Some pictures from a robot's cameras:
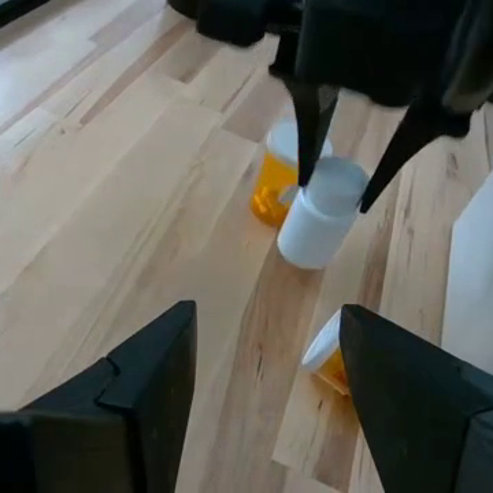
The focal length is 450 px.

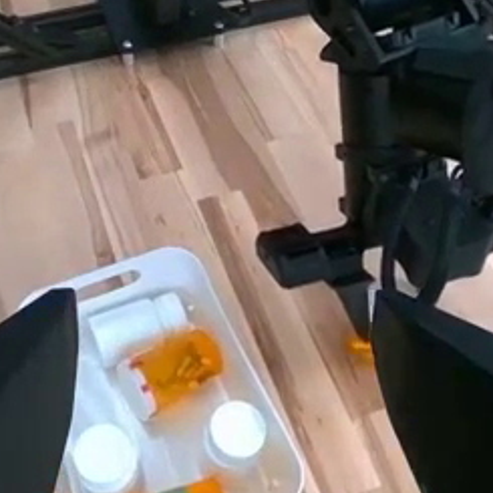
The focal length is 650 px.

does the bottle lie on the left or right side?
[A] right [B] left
B
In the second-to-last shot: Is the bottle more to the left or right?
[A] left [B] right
B
